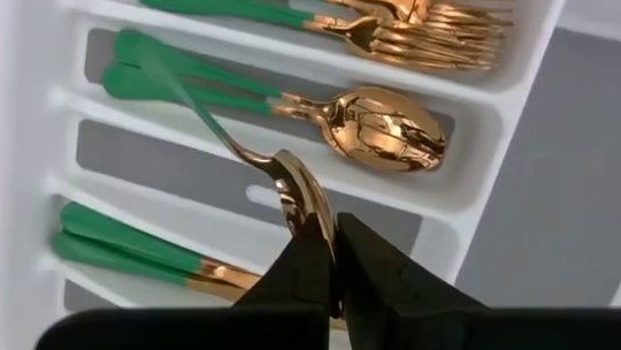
Input: How much distance separates the camera from the spot at x=163, y=180, in cm? Number only.
Output: 23.9
Input: Would you say the white divided tray at pixel x=31, y=128 sits under 52 cm away from the camera? Answer yes or no.
Output: yes
Input: Farther one, the spot at x=14, y=343 or the spot at x=5, y=82?
Output: spot at x=14, y=343
Input: From this vantage point, how far off is the spot at x=582, y=266, in cm? Number only.
Output: 22.2
Input: Say the depth of the spot at x=266, y=121. Answer in cm. Number only.
Output: 22.4
Input: So how far is the white divided tray at pixel x=31, y=128 from the spot at x=266, y=121, in cm? Number only.
Output: 14.2
Input: The spot at x=140, y=48 — depth, in cm? Number only.
Output: 21.6
Input: From where this photo was taken, how far away is the spot at x=0, y=144, in cm? Number only.
Output: 20.2
